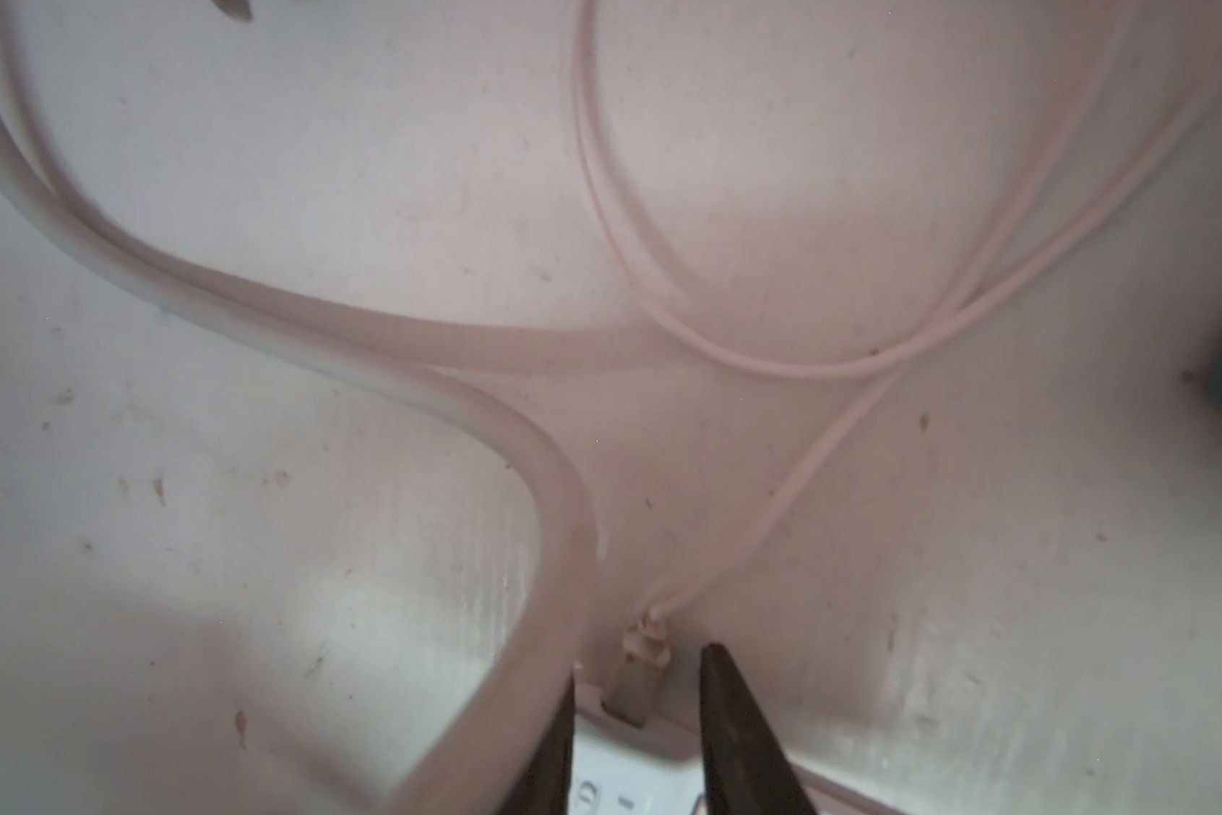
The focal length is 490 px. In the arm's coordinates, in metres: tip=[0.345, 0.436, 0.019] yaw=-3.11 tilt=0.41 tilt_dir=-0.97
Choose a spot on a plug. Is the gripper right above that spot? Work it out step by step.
Plug: at (637, 677)
Going straight down, the gripper lands at: (646, 669)
Error right in the picture: about -0.002 m
Error up in the picture: about -0.002 m
Picture right, in the arm's axes = (cos(yaw), sin(yaw)) = (cos(-3.11), sin(-3.11)) = (-1.000, -0.032)
Picture up, in the arm's axes = (-sin(yaw), cos(yaw)) = (0.032, -1.000)
Move = error right * picture right + error up * picture up = -0.002 * (-1.000, -0.032) + (-0.002) * (0.032, -1.000) = (0.002, 0.002) m
New position = tip + move = (0.345, 0.436) + (0.002, 0.002) = (0.347, 0.438) m
Distance to move = sqrt(0.002^2 + 0.002^2) = 0.003 m
Lined up (within 0.02 m)? 0.003 < 0.02, so yes
